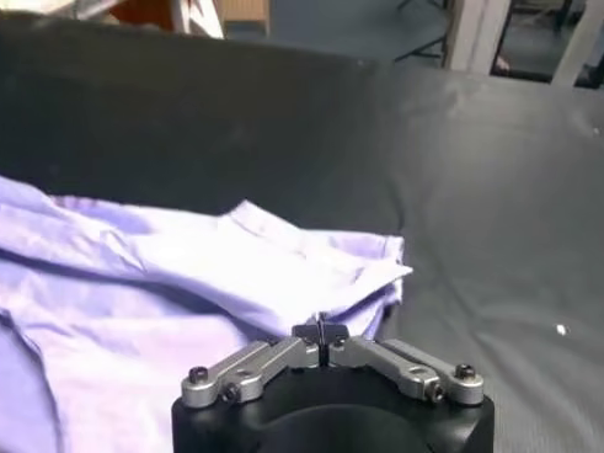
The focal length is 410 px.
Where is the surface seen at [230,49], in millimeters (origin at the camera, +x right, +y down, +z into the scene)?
(-104, -258, 594)

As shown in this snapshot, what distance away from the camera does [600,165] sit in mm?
393

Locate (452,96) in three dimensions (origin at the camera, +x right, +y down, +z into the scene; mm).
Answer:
(180, -156, 489)

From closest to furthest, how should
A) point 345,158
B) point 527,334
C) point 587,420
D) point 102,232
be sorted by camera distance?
point 587,420
point 527,334
point 102,232
point 345,158

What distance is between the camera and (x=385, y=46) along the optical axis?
2.567m

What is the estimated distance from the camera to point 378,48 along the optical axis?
2.541 meters

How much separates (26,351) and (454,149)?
40.4 centimetres

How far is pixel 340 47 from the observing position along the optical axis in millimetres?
2566

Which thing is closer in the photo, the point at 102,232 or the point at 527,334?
the point at 527,334

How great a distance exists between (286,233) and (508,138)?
0.891 feet

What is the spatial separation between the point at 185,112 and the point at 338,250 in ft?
0.906

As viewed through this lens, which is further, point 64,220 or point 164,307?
point 64,220

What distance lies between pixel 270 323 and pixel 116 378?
10.3 centimetres

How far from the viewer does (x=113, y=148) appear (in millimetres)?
423

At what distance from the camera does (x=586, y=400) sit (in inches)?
9.28

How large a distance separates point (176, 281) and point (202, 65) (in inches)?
15.17

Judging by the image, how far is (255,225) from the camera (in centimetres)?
32.2

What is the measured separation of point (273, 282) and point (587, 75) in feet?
8.203

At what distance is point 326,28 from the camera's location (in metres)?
2.783

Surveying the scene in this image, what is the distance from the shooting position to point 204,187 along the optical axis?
0.377m

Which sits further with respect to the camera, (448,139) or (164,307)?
(448,139)

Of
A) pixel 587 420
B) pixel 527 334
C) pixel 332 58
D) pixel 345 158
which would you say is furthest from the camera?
pixel 332 58

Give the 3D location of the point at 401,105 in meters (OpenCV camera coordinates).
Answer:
(0.116, -0.141, 0.474)
